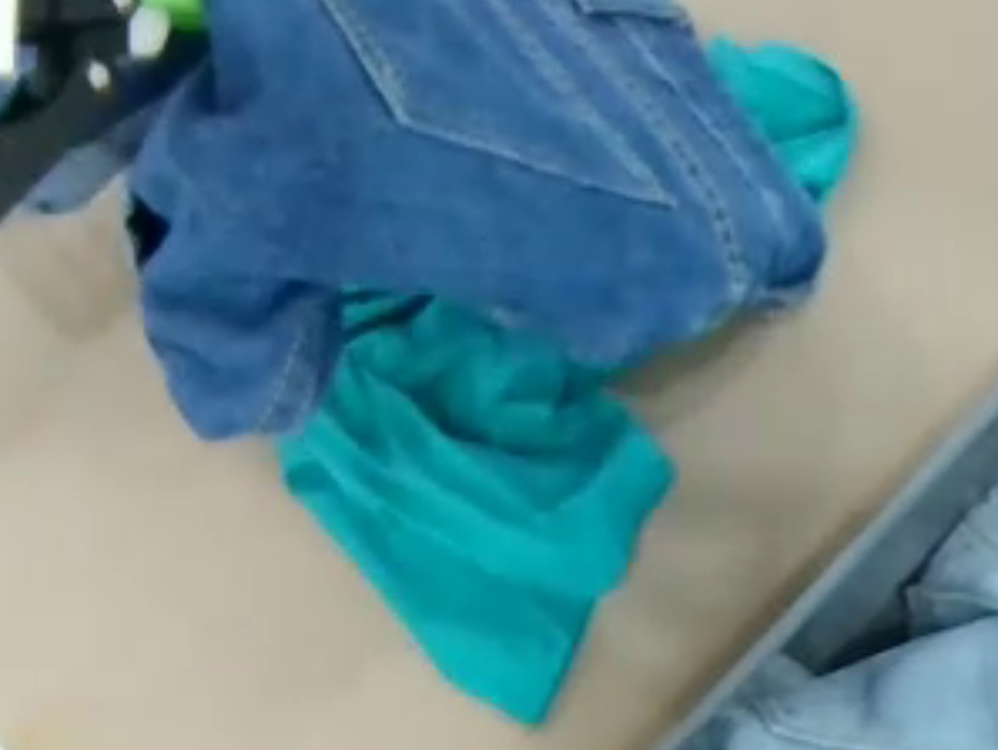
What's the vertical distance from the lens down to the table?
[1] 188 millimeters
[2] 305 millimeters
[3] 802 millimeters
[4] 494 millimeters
4
